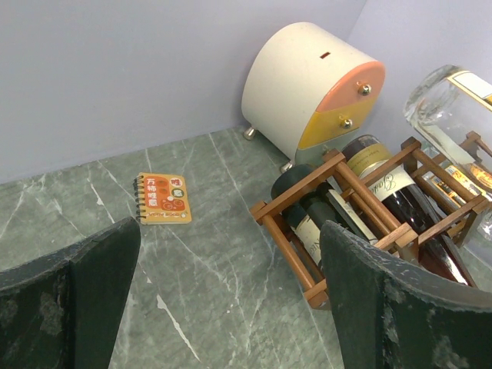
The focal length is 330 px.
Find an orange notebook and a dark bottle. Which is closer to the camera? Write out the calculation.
Orange notebook: pixel (160, 188), depth ~ 56.0 cm
Dark bottle: pixel (395, 190), depth ~ 46.6 cm
Depths: 46.6 < 56.0
Answer: dark bottle
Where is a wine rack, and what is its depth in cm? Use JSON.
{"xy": [400, 237], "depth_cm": 31.6}
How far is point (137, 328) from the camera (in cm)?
40.7
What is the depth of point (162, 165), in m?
0.61
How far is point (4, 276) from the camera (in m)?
0.08
